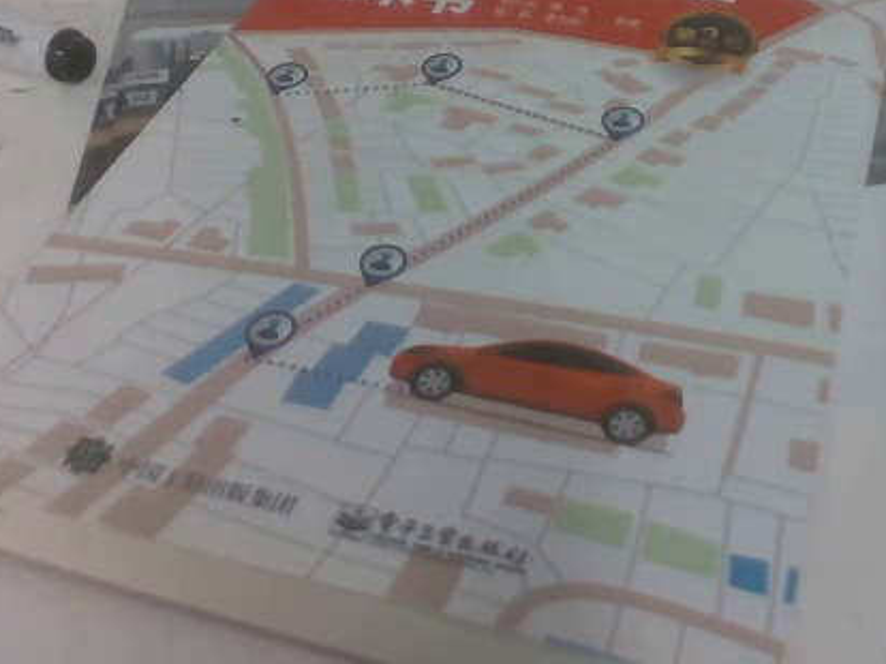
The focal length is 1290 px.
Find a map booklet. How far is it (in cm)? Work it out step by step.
Location: (426, 352)
Edge pixels: (73, 210), (840, 329)
Span in pixels = √((840 − 73)² + (329 − 210)²) = 776 px
Actual span ≈ 18.4 cm
Distance from the camera = focal length × actual span ÷ span in pixels = 1290 × 18.4 ÷ 776 = 30.6 cm
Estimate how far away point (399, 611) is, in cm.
23.3
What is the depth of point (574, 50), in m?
0.351
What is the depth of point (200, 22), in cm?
39.1
